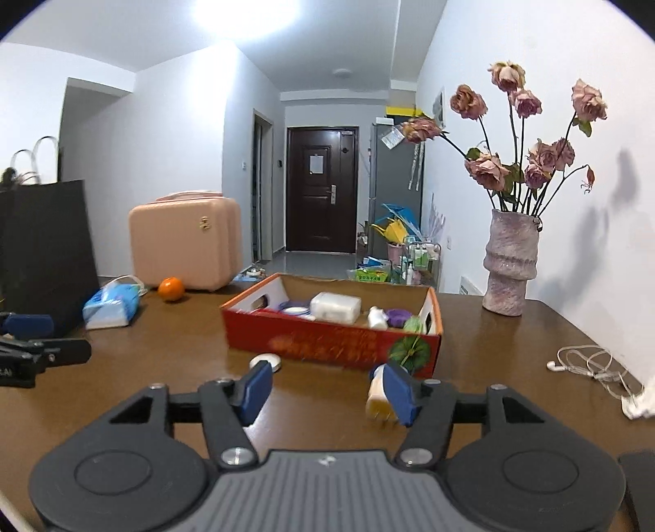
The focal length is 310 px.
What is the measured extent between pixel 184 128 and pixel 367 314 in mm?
3076

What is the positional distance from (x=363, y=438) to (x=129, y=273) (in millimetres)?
3791

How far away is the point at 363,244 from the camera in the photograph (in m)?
4.291

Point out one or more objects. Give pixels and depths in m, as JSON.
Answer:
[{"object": "red cardboard box", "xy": [327, 341], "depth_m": 0.425}]

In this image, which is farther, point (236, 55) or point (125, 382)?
point (236, 55)

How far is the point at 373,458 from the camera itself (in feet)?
0.194

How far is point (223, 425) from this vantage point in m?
0.072

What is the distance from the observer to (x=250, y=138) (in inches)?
130.65

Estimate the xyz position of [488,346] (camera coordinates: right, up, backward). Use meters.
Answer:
(0.293, -0.097, -0.496)

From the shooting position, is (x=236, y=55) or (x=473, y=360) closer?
(x=473, y=360)

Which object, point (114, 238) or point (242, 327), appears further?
point (114, 238)

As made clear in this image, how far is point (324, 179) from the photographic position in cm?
477.8

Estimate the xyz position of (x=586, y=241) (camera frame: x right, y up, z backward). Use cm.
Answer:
(63.1, 12.7, -53.7)

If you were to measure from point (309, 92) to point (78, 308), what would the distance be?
4.806 meters

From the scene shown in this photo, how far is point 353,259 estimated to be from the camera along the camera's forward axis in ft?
15.372

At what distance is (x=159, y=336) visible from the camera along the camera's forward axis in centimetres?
50.6

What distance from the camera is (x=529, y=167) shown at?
1.508 feet

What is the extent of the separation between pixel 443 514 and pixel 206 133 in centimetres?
328.9
